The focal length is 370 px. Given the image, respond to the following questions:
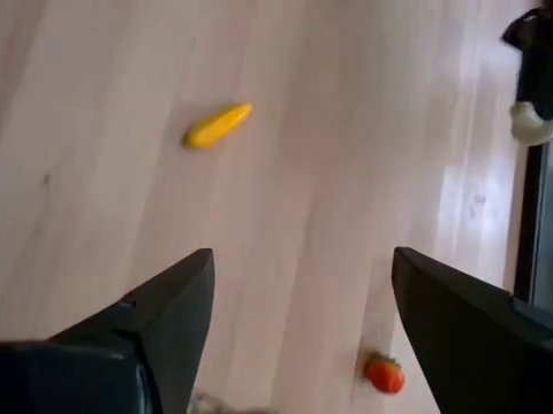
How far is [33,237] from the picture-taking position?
227 millimetres

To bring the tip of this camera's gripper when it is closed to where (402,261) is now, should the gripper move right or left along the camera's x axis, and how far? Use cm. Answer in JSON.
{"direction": "right", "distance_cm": 2.7}

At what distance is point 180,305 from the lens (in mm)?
77

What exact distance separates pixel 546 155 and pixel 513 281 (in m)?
0.197

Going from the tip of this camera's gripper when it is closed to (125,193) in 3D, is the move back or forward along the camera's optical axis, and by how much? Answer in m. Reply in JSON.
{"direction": "forward", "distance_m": 0.149}

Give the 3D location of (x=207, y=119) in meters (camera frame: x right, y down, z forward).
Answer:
(-0.054, -0.069, 0.290)

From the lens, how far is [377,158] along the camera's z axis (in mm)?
399

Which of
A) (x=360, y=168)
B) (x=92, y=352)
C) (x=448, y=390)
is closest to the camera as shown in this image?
(x=92, y=352)

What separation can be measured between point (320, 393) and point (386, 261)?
0.149 metres

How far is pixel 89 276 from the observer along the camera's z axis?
0.244 metres

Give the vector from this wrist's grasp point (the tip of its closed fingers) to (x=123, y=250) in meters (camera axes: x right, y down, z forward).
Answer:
(-0.113, 0.012, 0.147)

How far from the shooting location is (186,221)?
282mm

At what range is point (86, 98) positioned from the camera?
24.6 cm

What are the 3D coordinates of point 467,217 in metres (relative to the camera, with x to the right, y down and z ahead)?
(0.245, 0.014, 0.487)

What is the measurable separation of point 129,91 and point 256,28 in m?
0.128

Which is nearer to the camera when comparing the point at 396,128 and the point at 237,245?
the point at 237,245

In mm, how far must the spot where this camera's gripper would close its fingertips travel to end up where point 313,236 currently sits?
241

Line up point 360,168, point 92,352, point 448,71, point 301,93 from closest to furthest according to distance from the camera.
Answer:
1. point 92,352
2. point 301,93
3. point 360,168
4. point 448,71

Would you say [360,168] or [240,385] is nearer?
[240,385]

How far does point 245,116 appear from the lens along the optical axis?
1.005ft

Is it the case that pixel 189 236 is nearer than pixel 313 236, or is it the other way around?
pixel 189 236

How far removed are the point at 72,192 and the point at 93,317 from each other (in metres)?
0.204

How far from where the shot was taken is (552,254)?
2585mm

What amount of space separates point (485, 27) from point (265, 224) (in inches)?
17.79

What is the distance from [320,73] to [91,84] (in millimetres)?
206

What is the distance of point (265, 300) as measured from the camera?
0.319m

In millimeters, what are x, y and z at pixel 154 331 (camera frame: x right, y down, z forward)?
(-21, 22, 65)
